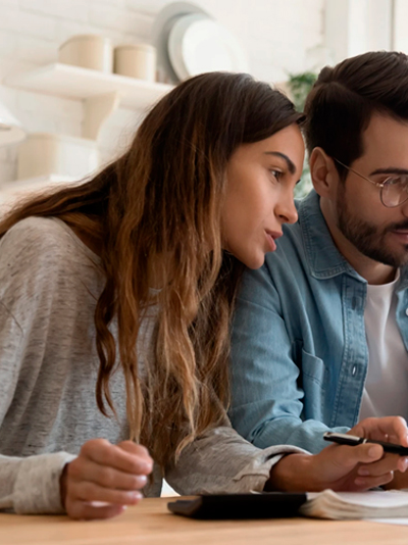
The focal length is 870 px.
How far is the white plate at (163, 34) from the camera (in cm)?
343.2
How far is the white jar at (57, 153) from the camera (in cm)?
303.1
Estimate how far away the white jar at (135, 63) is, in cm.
317.4
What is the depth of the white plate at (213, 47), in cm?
340.6
